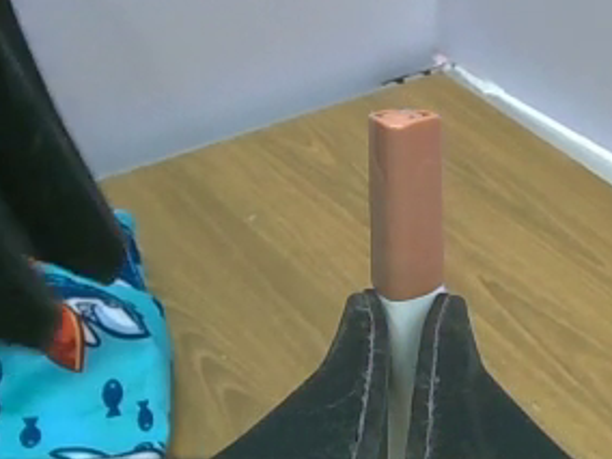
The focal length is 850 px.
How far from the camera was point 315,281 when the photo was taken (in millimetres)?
523

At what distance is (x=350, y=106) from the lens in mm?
689

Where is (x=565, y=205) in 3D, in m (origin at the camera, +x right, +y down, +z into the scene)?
(0.181, -0.016, 0.572)

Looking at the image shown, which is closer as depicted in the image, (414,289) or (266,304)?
(414,289)

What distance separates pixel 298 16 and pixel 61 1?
0.19 meters

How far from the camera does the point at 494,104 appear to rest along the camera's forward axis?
70.0 cm

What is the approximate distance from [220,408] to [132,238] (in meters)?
0.12

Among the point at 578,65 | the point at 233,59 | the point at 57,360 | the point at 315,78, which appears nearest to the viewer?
the point at 57,360

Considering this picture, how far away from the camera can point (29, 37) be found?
0.59 meters

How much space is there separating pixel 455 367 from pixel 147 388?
1.084ft

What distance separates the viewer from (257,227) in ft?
1.86

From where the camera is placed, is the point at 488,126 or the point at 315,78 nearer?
the point at 488,126

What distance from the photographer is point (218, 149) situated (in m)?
0.64

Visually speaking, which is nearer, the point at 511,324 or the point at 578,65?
the point at 511,324

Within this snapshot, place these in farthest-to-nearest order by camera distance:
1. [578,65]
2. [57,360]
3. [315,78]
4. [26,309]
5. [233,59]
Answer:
1. [315,78]
2. [233,59]
3. [578,65]
4. [57,360]
5. [26,309]

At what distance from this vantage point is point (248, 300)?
512 millimetres

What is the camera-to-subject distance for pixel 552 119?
2.216 ft

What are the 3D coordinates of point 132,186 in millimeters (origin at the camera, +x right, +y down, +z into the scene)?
(-117, -30, 610)

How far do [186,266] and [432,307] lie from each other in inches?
16.31

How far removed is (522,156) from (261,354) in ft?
0.88

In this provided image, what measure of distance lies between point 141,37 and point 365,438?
0.58 metres

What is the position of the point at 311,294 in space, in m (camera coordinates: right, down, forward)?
(0.004, 0.039, 0.514)

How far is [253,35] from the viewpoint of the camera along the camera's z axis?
2.222ft
